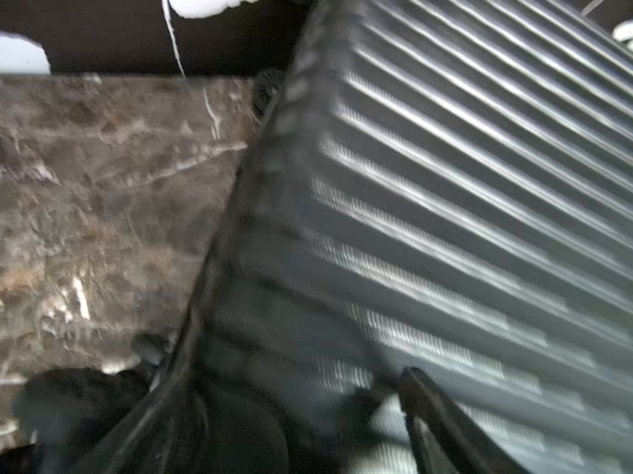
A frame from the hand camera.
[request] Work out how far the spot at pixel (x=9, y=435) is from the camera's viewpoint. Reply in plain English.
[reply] The camera is 20.9 cm from the spot at pixel (x=9, y=435).
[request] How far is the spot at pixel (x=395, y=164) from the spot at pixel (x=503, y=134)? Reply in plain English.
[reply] roughly 7.8 cm
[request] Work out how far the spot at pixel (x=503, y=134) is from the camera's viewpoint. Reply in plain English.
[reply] 16.3 cm or so.
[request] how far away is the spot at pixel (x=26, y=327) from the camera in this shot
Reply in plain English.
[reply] Its depth is about 22.6 cm.
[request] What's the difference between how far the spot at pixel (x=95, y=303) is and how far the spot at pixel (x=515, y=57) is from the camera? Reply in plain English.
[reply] Depth difference is 5.9 cm.
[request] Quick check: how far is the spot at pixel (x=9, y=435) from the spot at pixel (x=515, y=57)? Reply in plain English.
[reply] approx 48.4 cm
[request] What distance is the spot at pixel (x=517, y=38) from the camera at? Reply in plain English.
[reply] Estimated at 19.7 cm.
